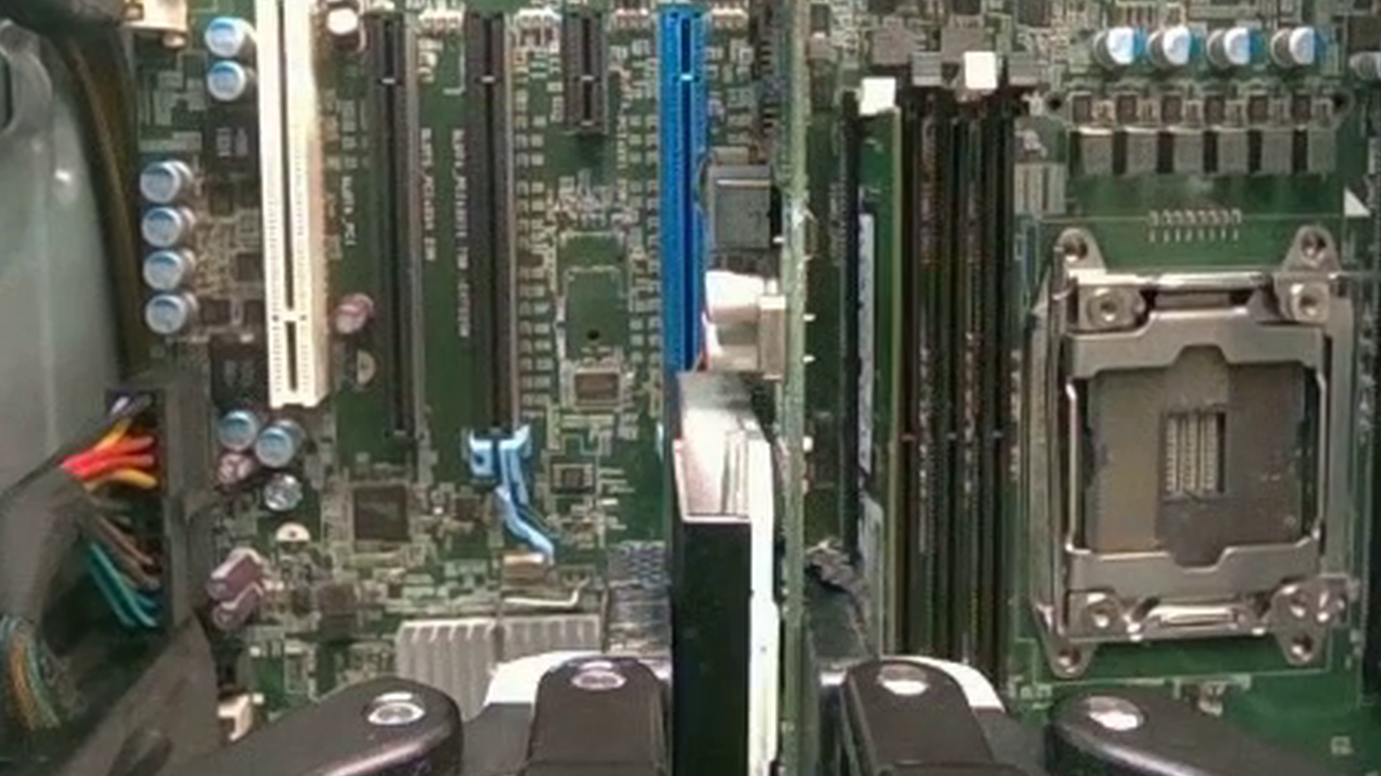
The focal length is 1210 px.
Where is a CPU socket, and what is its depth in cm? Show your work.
Position in the image: (1186, 429)
Edge pixels: (1188, 271), (1193, 638)
Span in pixels = sqrt((1193 - 1188)**2 + (638 - 271)**2) = 367 px
Physical span ~ 8.4 cm
Distance = focal length * physical span / span in pixels = 1210 * 8.4 / 367 = 27.7 cm
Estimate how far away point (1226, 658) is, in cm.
27.8
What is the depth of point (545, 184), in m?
0.260
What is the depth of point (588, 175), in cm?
26.0
